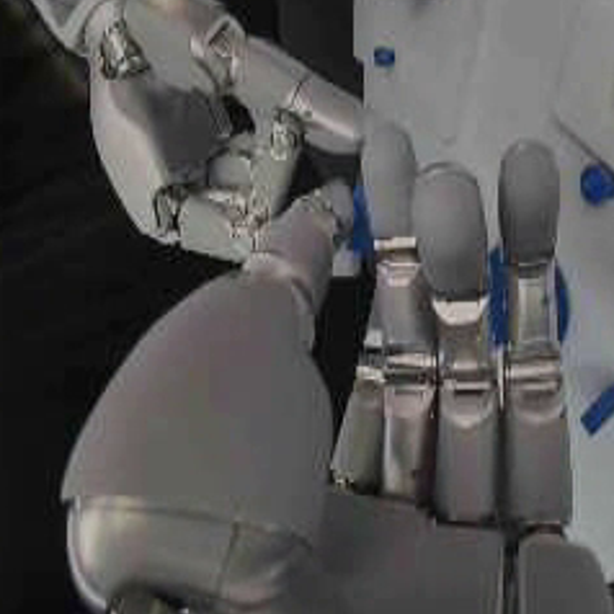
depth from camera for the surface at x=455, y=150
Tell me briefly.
It's 21.4 cm away.
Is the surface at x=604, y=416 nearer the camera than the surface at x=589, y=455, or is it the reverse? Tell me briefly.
The surface at x=604, y=416 sits closer.
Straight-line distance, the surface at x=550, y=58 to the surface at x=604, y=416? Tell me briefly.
Best guess: 13.3 cm.
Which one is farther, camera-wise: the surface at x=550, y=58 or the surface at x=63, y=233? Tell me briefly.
That would be the surface at x=63, y=233.
